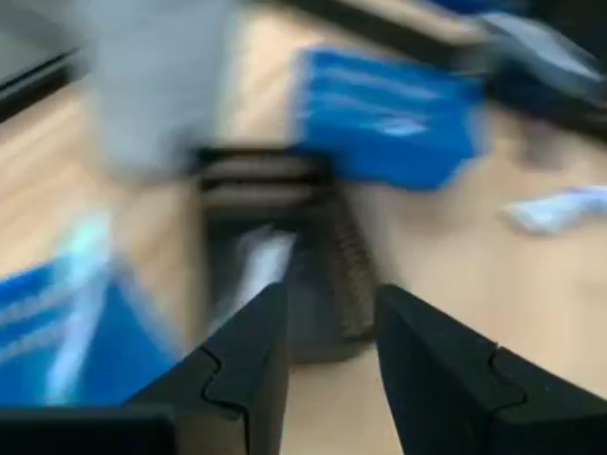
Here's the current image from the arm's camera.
Which one is more distant from the lens: pixel column 96, row 263 or pixel column 278, row 355? Pixel column 96, row 263
How far off is pixel column 278, row 355 from pixel column 96, row 263? A rough figure will do. 184mm
what is distance of pixel column 368, row 207 to the camera
A rough figure will do. 415mm
What is the depth value of pixel column 5, row 21? A rough figure will do. 1961mm
Quick one: depth of pixel column 522, row 151? A rough figure will do. 526mm
Which is closer to where the photo was taken from, pixel column 229, row 362 or pixel column 379, row 392? Pixel column 229, row 362
